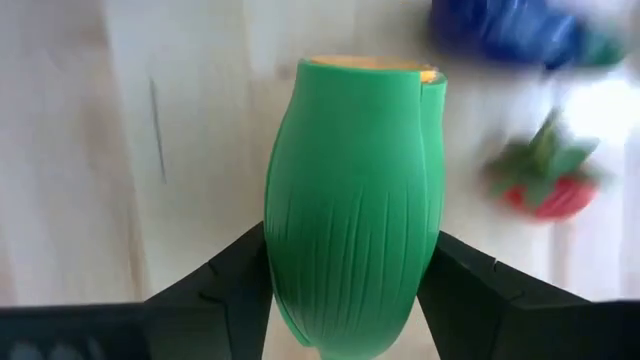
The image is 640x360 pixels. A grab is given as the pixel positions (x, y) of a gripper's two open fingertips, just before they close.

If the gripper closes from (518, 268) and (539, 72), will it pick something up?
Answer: Yes

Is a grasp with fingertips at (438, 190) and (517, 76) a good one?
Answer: No

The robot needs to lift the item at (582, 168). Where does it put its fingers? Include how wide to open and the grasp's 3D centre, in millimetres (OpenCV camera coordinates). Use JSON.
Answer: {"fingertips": [[510, 239], [539, 106]], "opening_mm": 58, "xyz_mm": [88, -2, 138]}

